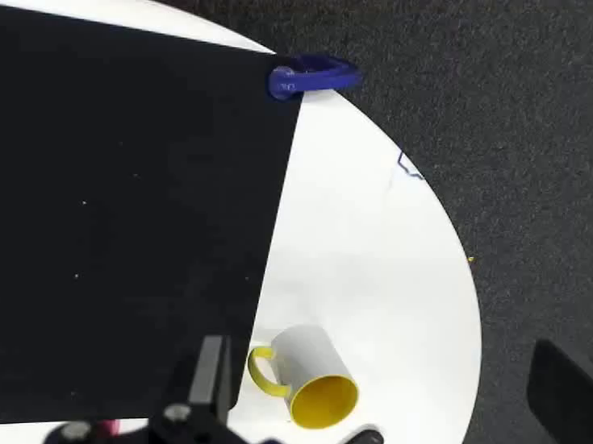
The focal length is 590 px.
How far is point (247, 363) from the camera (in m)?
0.680
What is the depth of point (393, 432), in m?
0.841
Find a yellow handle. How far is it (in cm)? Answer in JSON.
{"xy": [275, 389], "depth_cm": 65.1}
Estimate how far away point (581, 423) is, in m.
0.141
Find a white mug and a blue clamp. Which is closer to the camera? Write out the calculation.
White mug: pixel (315, 385), depth ~ 68.2 cm
Blue clamp: pixel (329, 73), depth ~ 52.6 cm
Depths: 52.6 < 68.2
Closer to the camera: blue clamp
